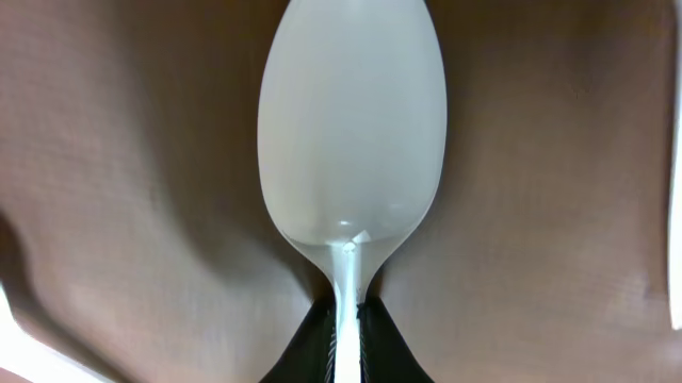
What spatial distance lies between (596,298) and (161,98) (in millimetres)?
128

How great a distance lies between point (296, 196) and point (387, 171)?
20 millimetres

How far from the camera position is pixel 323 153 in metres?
0.071

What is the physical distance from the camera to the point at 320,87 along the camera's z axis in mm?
64

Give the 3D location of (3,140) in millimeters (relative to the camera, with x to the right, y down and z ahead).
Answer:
(-66, -10, 66)

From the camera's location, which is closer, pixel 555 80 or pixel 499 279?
pixel 555 80

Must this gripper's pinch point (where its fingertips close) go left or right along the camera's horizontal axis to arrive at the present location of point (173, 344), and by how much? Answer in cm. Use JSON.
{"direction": "left", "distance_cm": 5.0}

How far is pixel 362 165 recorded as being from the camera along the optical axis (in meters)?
0.072

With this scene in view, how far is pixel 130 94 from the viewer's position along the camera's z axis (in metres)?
0.063

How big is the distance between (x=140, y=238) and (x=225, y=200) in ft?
0.079

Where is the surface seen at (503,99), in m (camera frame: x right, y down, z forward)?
(0.032, -0.018, 0.068)

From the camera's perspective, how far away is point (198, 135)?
2.68 inches

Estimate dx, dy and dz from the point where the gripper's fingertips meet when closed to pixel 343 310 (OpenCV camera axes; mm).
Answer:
(1, -2, -1)

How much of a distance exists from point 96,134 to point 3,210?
0.100ft

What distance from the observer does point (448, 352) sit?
11.4 cm

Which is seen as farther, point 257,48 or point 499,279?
point 499,279

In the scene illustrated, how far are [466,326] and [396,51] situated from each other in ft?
0.282

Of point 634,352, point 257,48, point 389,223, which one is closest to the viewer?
point 257,48

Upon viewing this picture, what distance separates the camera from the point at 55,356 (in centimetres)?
9.8

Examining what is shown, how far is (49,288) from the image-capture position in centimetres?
8.7

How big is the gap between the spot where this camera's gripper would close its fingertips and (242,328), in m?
0.030

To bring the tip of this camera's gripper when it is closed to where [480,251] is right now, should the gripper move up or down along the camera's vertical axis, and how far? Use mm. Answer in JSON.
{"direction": "up", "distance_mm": 18}

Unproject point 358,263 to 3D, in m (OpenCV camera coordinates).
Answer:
(0.004, 0.018, 0.087)

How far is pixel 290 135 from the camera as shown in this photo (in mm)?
69

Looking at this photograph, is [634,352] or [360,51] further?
[634,352]

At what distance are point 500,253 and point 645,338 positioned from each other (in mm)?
76

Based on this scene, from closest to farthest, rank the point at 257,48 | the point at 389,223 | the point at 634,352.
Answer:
the point at 257,48 → the point at 389,223 → the point at 634,352
